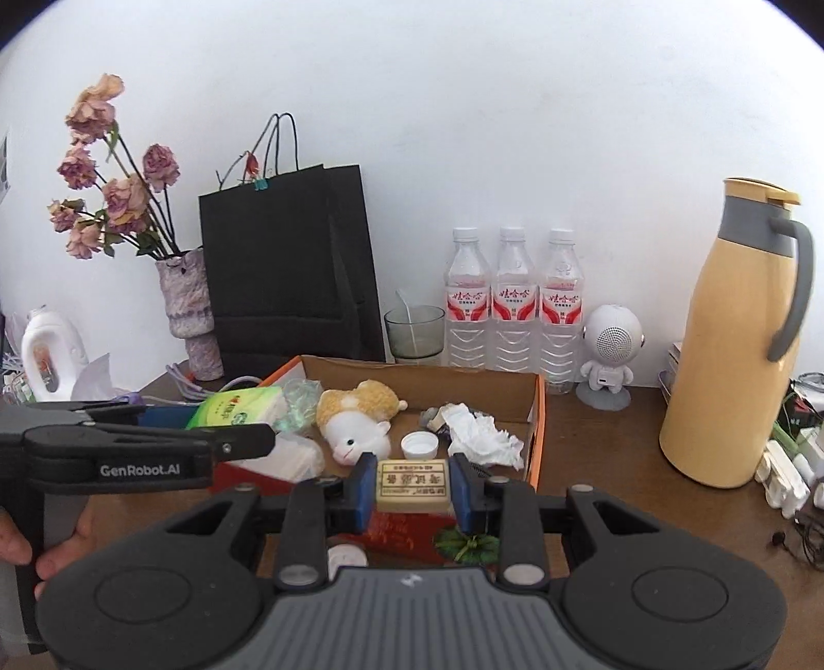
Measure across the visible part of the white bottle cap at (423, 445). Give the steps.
Physical size ≈ 4.1 cm
Opposite edges: (400, 445), (438, 445)
Size in pixels = 438 − 400 = 38 px
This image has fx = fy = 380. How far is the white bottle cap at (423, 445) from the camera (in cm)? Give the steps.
Depth = focal length × physical size / size in pixels = 380 × 4.1 / 38 = 41.0 cm
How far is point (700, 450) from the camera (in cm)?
31.0
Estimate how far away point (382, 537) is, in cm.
29.0
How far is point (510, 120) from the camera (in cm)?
40.8
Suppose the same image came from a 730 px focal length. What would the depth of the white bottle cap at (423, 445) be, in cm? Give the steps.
Depth = focal length × physical size / size in pixels = 730 × 4.1 / 38 = 78.8 cm
